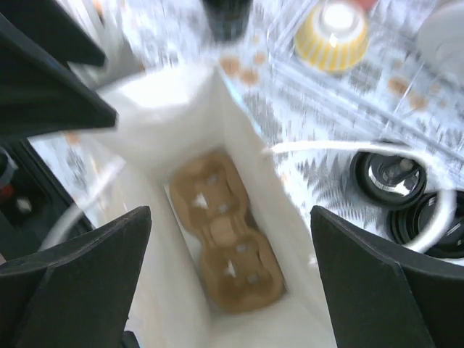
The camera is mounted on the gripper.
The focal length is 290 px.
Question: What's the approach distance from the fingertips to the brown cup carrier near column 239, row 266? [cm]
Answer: 8.2 cm

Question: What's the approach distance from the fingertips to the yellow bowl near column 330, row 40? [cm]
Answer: 34.5 cm

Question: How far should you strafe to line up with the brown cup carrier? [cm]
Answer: right by 1.1 cm

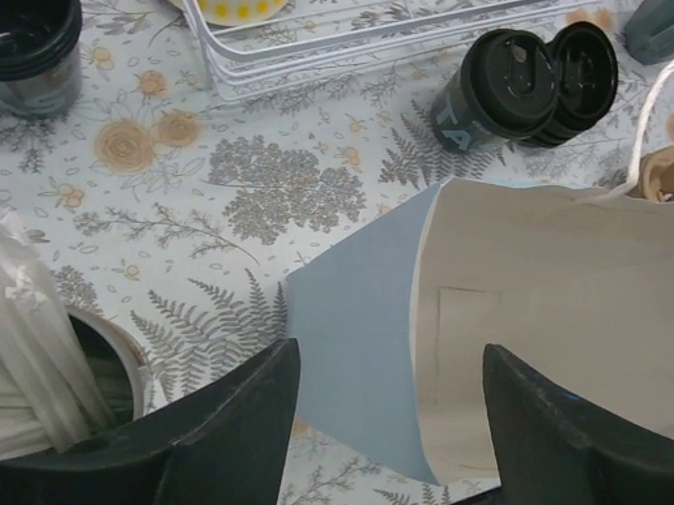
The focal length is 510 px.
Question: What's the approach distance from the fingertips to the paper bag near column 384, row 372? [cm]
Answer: 2.3 cm

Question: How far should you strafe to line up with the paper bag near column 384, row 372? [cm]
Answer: left by 0.2 cm

